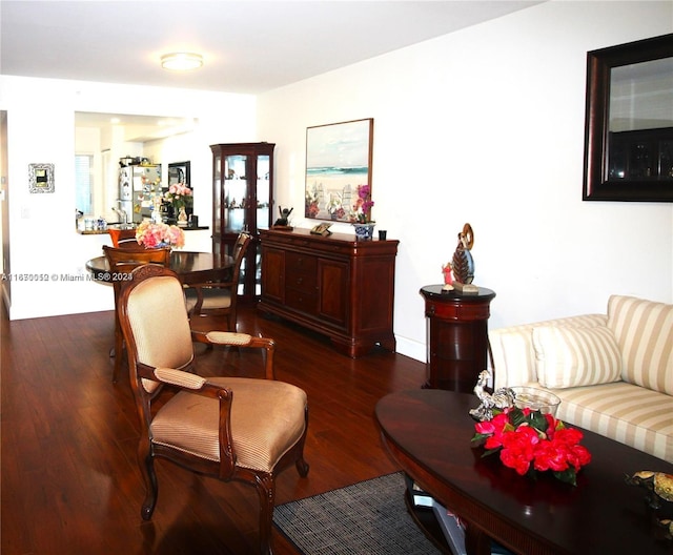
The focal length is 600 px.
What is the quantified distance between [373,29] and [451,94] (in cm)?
73

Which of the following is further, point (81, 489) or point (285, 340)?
point (285, 340)

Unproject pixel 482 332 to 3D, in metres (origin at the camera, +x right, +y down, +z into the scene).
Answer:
(0.95, 0.36, 3.92)

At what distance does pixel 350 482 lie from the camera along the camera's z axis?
284 cm

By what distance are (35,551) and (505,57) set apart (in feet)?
12.4

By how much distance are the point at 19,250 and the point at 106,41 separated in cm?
266

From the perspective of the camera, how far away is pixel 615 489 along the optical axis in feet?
5.92

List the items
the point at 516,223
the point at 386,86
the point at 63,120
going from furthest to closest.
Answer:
the point at 63,120 → the point at 386,86 → the point at 516,223

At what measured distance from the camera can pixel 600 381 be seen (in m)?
2.91

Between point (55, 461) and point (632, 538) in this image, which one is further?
point (55, 461)

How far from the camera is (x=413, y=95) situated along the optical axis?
483cm

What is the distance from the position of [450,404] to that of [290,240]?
139 inches

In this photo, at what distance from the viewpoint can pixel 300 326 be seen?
19.5 ft

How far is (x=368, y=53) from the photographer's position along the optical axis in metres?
5.08

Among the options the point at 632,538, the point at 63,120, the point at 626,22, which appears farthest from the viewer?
the point at 63,120

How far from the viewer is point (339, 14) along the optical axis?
13.0ft

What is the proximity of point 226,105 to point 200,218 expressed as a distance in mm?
1430

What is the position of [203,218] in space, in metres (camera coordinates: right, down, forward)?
(-1.68, -0.75, 7.61)

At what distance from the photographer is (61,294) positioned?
6527mm

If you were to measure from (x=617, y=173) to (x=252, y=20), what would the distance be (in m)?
2.56

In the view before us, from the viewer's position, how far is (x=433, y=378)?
396cm

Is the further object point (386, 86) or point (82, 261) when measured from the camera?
point (82, 261)

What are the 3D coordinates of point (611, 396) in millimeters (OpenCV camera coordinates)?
(1246, 541, 2723)
